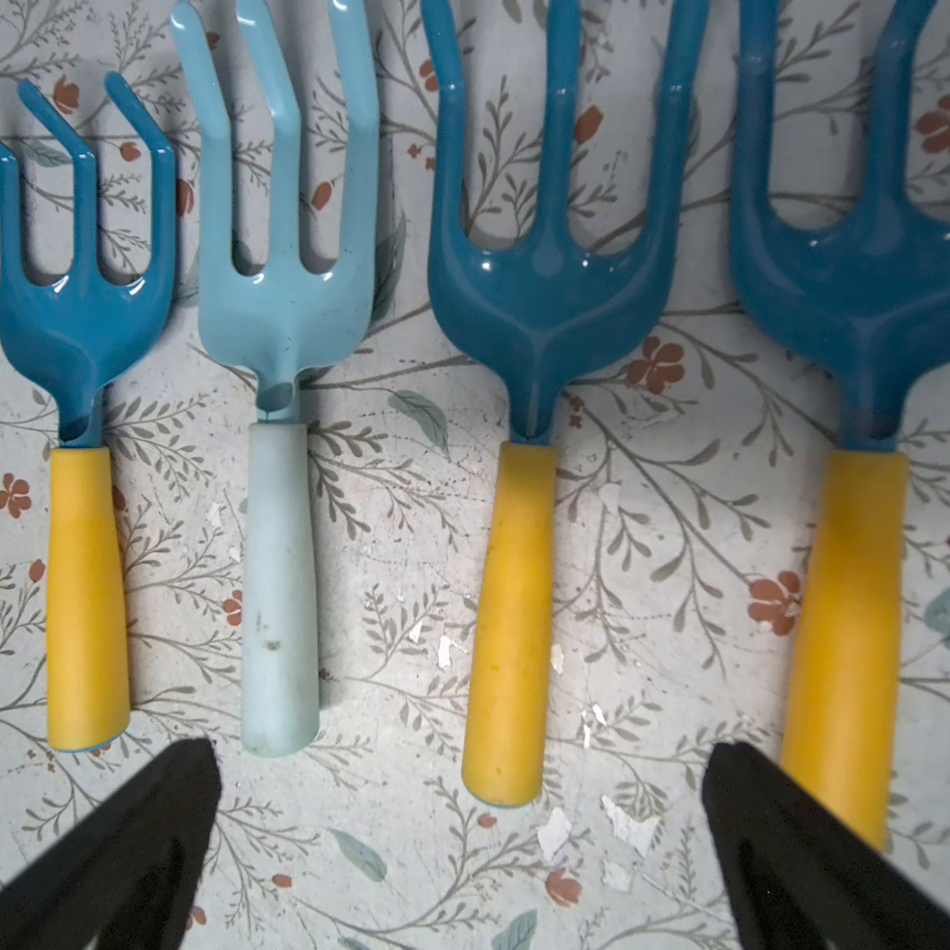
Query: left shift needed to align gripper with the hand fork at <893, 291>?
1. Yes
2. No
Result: 2
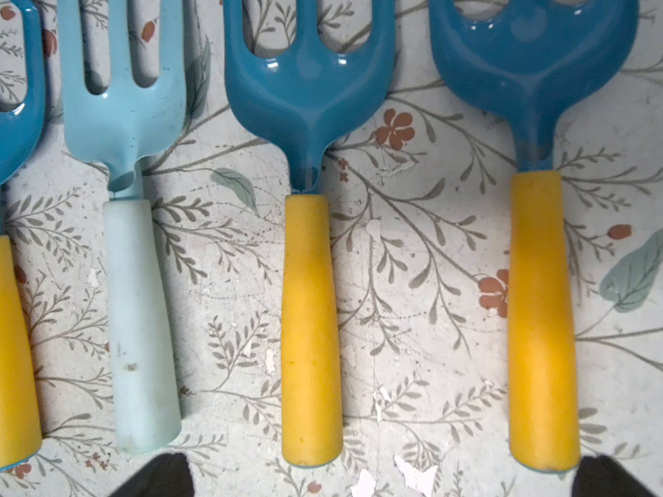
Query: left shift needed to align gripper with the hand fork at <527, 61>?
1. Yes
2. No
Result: 2
